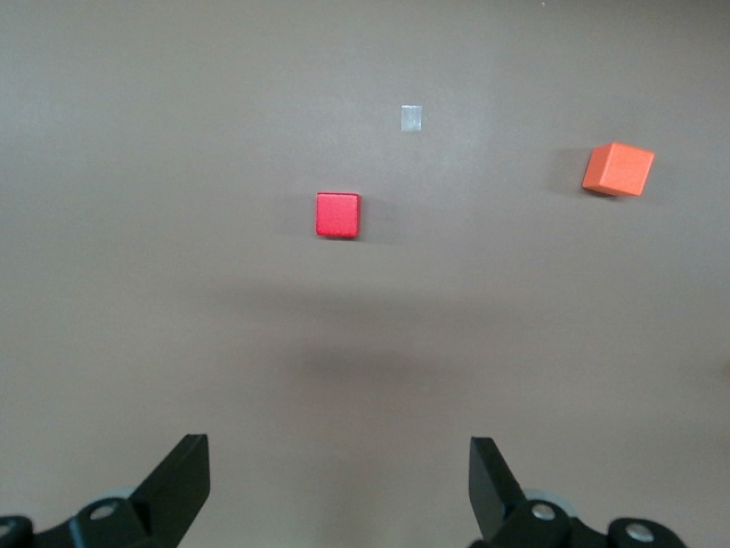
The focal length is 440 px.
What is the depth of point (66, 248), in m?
0.572
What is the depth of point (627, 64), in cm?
50.9
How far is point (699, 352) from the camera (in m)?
0.569
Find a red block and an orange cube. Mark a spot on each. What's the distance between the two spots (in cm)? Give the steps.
Red block: pixel (338, 215), depth ~ 50.6 cm
Orange cube: pixel (617, 169), depth ~ 48.4 cm
Gap in the image plane ~ 31.3 cm
Depth gap = 50.6 - 48.4 = 2.2 cm
Distance = sqrt(gap in the image plane**2 + depth gap**2) = sqrt(31.3**2 + 2.2**2) = 31.4 cm
